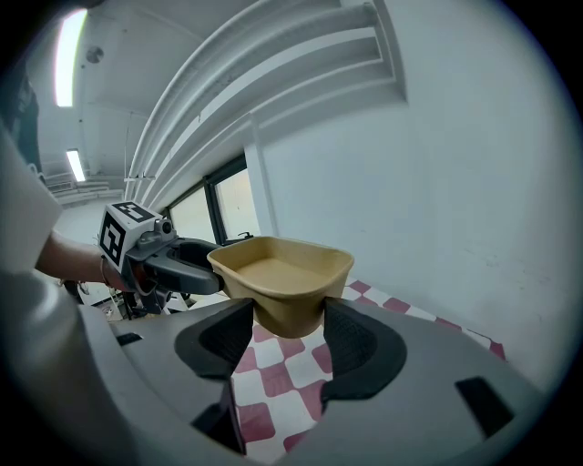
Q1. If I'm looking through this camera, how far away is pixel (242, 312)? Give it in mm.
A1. around 76 mm

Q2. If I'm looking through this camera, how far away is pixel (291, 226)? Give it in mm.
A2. around 887 mm

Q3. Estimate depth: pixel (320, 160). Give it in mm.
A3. around 727 mm

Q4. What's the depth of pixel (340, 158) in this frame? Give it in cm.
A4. around 68.0 cm

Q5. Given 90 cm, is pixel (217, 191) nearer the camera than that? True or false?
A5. false

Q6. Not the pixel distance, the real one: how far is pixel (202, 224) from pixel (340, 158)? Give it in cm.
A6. around 185.4 cm

